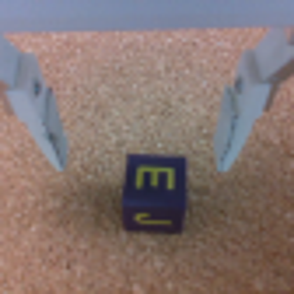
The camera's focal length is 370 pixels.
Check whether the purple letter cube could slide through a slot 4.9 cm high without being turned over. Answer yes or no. Yes
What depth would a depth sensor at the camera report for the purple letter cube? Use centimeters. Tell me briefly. 20.5 cm, roughly.
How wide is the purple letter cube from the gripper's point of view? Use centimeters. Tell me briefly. It measures about 3.3 cm.
